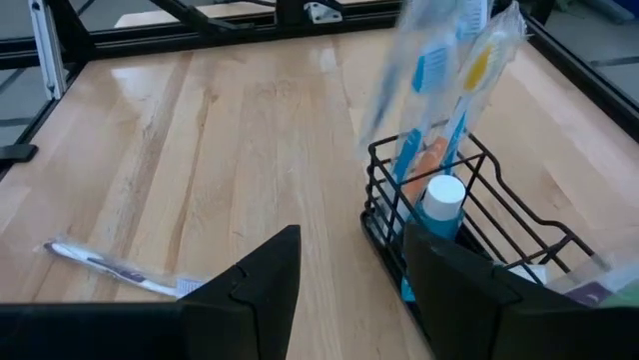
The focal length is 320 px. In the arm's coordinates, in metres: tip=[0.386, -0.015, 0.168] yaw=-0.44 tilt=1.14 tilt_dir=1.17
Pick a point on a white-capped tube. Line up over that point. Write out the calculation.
White-capped tube: at (441, 201)
Going straight down, the gripper lands: below the picture
Gap right in the picture ≈ 0.057 m
Gap up in the picture ≈ 0.064 m
Picture right, in the arm's axes = (cos(yaw), sin(yaw)) = (cos(-0.44), sin(-0.44)) = (0.905, -0.426)
Picture up, in the arm's axes = (-sin(yaw), cos(yaw)) = (0.426, 0.905)
Move = gap right · picture right + gap up · picture up = 0.057 · (0.905, -0.426) + 0.064 · (0.426, 0.905) = (0.079, 0.034) m
New position = tip + move = (0.386, -0.015) + (0.079, 0.034) = (0.465, 0.019) m
Length of the move = √(0.079² + 0.034²) = 0.086 m
Lined up already (within 0.02 m)? 0.086 ≥ 0.02, so no
